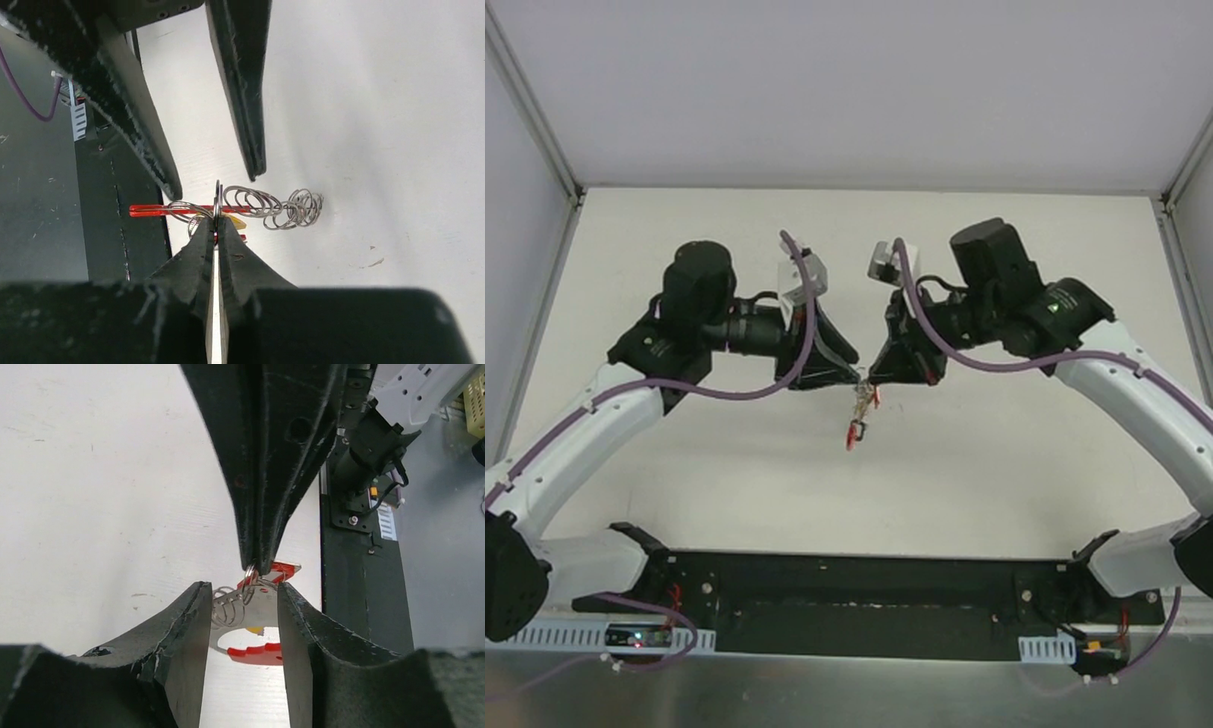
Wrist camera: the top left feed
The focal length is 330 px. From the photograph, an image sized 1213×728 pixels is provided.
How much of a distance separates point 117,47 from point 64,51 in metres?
0.03

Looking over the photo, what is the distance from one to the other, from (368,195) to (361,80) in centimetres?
13.3

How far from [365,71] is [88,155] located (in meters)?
0.40

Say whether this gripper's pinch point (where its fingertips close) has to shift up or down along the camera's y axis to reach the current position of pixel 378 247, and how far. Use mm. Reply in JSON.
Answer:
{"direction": "down", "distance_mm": 50}

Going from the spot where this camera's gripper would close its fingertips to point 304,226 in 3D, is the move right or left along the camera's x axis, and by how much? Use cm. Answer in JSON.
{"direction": "right", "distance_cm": 8.2}

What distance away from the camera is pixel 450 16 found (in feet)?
1.22

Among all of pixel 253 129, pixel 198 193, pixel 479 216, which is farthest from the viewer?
pixel 198 193

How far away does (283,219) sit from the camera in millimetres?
388

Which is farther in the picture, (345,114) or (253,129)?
(345,114)

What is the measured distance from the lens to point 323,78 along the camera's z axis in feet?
1.31

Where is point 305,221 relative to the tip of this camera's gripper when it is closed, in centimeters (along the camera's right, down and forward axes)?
(8.3, 2.5, 22.9)

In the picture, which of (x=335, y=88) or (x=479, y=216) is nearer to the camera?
(x=479, y=216)

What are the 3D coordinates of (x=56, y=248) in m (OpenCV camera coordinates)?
(-0.282, 0.100, 0.472)

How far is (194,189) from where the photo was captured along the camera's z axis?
422mm

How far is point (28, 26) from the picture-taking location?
0.09 m

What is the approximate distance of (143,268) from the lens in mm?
424

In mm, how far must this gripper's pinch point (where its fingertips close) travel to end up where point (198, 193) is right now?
275

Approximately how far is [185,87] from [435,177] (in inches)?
12.68

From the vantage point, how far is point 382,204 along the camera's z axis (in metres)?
0.36

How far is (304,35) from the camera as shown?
0.41 meters

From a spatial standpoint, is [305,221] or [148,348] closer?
[148,348]

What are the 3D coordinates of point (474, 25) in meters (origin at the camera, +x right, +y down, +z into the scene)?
(0.246, -0.166, 0.365)

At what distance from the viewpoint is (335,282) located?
0.36 m

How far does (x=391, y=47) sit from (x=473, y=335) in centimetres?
31.0

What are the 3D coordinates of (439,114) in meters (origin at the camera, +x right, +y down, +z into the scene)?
(0.208, -0.071, 0.360)

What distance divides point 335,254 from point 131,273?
0.26 meters

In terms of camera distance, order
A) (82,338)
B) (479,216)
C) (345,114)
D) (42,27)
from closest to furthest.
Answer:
(82,338)
(42,27)
(479,216)
(345,114)
